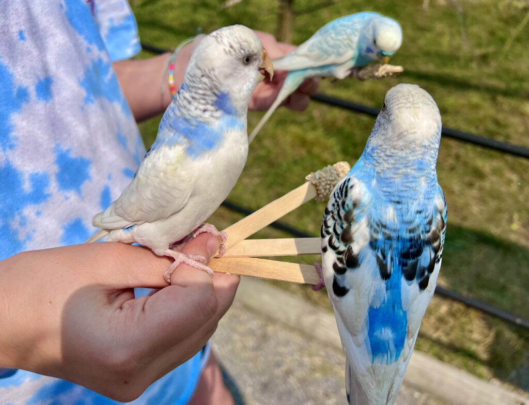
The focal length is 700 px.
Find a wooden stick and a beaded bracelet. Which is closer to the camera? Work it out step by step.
Wooden stick: pixel (288, 202), depth ≈ 32.8 cm
Beaded bracelet: pixel (172, 68), depth ≈ 39.9 cm
Comparison: 32.8 < 39.9
Closer to the camera: wooden stick
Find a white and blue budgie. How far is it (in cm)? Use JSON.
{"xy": [193, 150], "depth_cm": 30.1}
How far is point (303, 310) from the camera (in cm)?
57.6
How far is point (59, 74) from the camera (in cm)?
33.7
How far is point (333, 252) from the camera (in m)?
0.303
